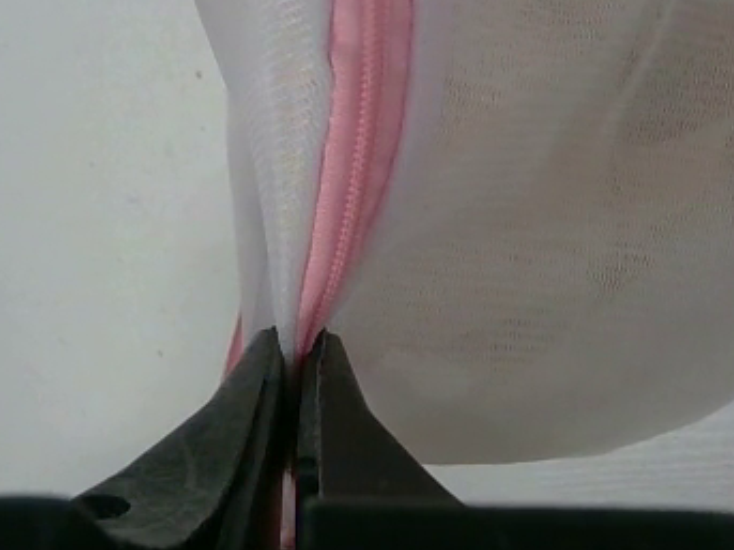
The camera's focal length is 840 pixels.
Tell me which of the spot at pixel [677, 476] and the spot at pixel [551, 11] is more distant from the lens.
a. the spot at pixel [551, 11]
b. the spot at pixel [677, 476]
b. the spot at pixel [677, 476]
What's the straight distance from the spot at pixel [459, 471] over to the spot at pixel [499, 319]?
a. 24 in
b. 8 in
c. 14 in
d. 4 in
b. 8 in
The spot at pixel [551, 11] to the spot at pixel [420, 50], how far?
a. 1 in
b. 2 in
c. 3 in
a. 1 in
